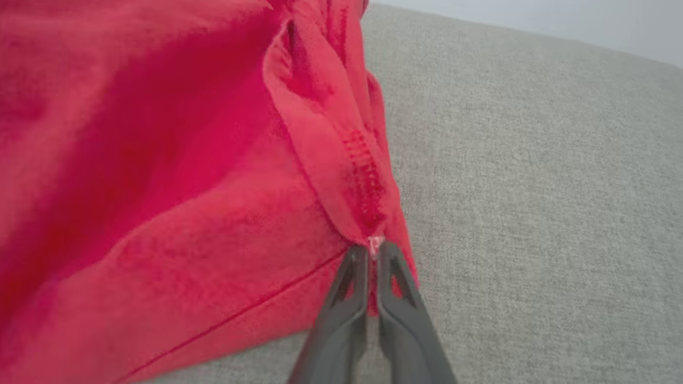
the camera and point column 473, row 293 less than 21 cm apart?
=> yes
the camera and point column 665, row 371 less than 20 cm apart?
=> yes
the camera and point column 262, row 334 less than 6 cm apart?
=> no
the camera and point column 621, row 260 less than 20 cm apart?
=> yes
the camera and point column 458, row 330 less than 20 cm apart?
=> yes
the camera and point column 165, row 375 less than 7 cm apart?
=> no
